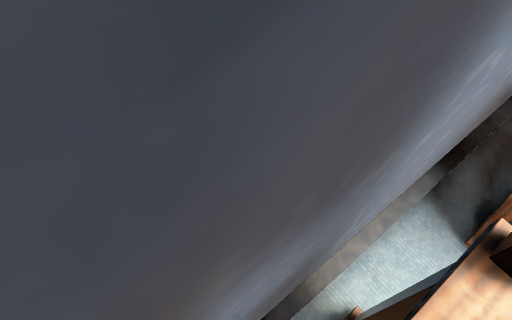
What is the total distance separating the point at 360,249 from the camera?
1093mm

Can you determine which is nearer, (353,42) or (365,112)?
(353,42)

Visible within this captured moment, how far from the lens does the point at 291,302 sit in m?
1.001

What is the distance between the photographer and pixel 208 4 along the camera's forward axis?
0.285 ft

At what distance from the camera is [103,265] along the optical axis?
146 mm

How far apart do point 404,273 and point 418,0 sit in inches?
47.46

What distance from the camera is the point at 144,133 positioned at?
0.105 meters

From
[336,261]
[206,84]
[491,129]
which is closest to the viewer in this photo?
[206,84]

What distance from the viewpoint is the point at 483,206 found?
4.454 feet

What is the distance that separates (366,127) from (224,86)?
181 millimetres

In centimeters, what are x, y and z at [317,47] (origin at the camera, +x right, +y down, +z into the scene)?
(2.3, -4.2, 13.7)

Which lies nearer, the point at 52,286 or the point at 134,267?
the point at 52,286

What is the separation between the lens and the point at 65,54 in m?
0.072

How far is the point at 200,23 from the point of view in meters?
0.089

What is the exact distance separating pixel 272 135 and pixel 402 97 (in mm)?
158

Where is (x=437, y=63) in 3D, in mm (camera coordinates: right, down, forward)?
(138, -74, 277)

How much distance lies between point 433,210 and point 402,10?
1.335m

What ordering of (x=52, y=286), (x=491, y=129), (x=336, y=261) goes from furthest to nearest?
(x=491, y=129) → (x=336, y=261) → (x=52, y=286)

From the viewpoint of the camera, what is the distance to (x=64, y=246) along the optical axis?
0.118 meters

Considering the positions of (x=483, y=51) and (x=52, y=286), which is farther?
(x=483, y=51)

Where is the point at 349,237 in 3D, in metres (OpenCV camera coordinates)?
(0.262, 0.217, 1.015)

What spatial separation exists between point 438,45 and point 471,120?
32.83 inches

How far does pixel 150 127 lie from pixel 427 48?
0.199 metres
